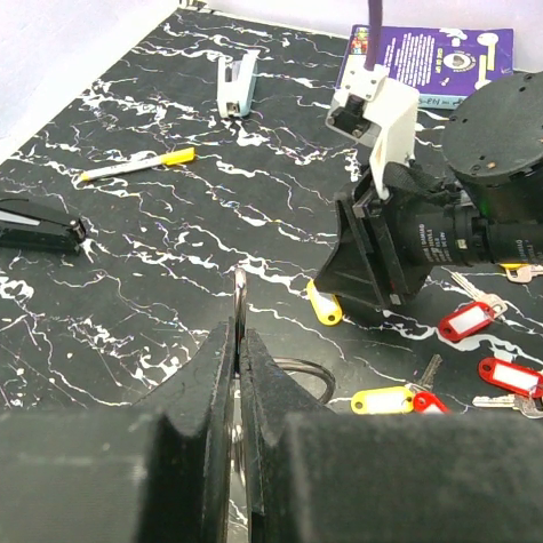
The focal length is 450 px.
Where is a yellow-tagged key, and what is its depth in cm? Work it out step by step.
Pixel: (397, 399)
Opposite edges: (351, 401), (411, 399)
Apparent span = sqrt((411 - 351)^2 + (401 - 399)^2) = 60 px
Real span ≈ 4.6 cm
Depth = focal length * real span / apparent span = 450 * 4.6 / 60 = 34.5 cm
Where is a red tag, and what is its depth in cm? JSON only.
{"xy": [520, 380], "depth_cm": 34.2}
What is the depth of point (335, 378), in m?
0.370
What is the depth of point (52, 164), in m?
0.577
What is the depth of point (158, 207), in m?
0.506
